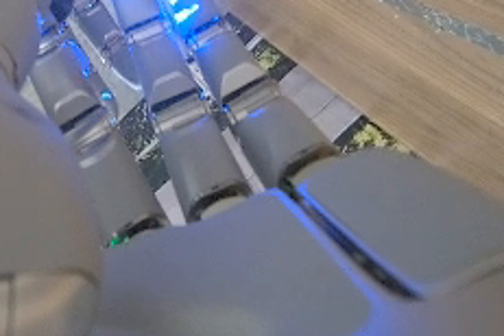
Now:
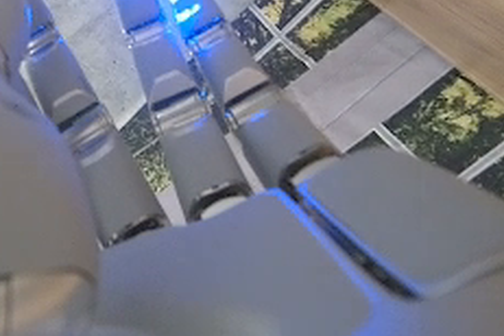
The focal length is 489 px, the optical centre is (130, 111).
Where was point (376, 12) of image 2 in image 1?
[292, 65]
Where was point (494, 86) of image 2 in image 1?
[397, 130]
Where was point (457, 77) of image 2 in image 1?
[365, 123]
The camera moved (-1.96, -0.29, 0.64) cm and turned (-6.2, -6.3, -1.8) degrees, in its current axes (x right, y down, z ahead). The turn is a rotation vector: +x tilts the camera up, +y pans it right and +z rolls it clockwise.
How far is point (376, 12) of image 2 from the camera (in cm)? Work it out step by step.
Same point in image 1: (292, 65)
Lens distortion: small, but non-square pixels can throw off triangulation
Depth ≈ 73.3 cm
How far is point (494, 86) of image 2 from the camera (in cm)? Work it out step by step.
Same point in image 1: (397, 130)
Lens distortion: small
Without the rotation = (397, 130) rotated by (6.2, 6.3, 1.8) degrees = (472, 86)
Parallax in x = 472 − 494 = -22 px
Pixels from centre = 472 − 130 = 342 px
Depth = (focal length × move right − pixels from centre × move ahead) / parallax = (489 × (-1.96) − 342 × 0.64) / (-22) = (-958.44 − 218.88) / (-22) = -1177.32 / (-22) = 53.5 cm
